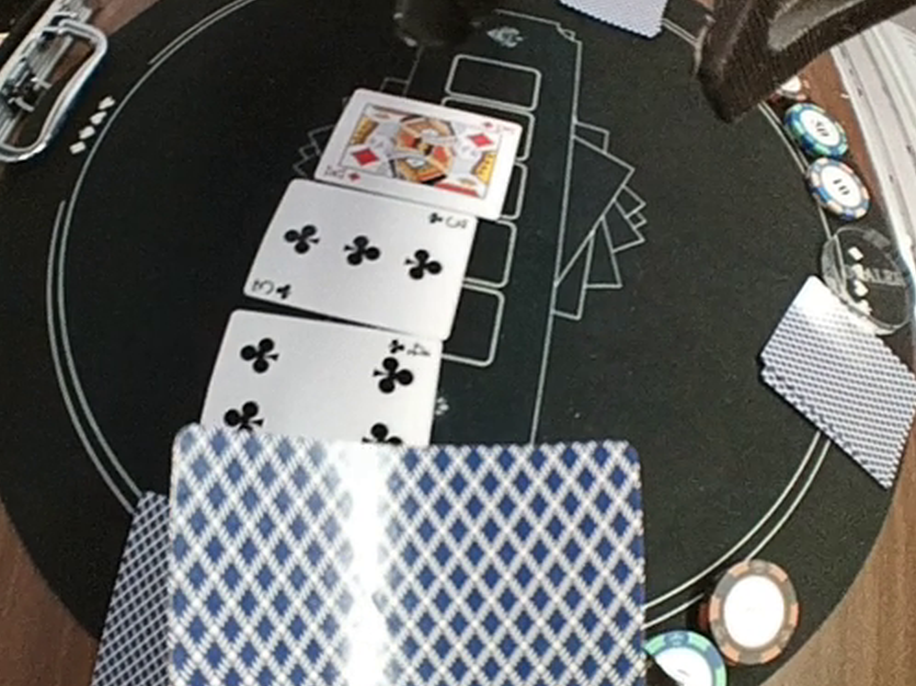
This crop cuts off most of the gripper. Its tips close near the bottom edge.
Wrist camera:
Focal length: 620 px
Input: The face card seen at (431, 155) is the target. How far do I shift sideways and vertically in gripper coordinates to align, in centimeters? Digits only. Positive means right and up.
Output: (0.1, 5.5)
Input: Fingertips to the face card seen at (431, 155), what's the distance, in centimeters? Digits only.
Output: 23.3
